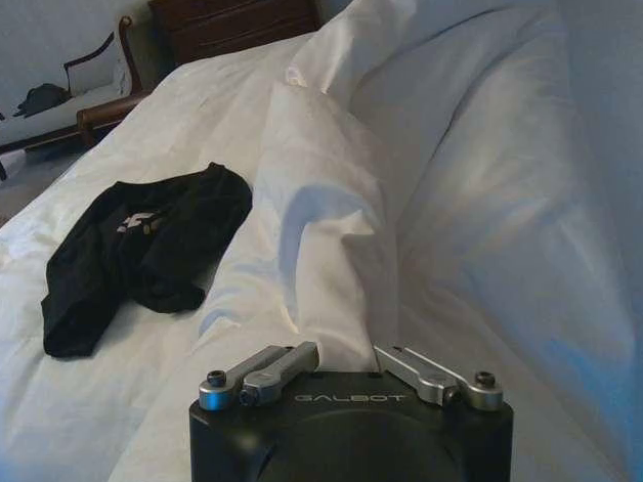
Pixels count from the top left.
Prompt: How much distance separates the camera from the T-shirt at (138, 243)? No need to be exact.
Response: 54 cm.

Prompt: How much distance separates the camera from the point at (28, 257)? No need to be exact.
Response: 69 cm.

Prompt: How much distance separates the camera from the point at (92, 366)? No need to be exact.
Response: 44 cm.

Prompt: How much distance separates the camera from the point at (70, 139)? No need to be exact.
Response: 393 cm.

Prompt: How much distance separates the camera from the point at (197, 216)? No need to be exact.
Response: 58 cm.

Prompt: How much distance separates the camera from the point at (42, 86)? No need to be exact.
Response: 355 cm.

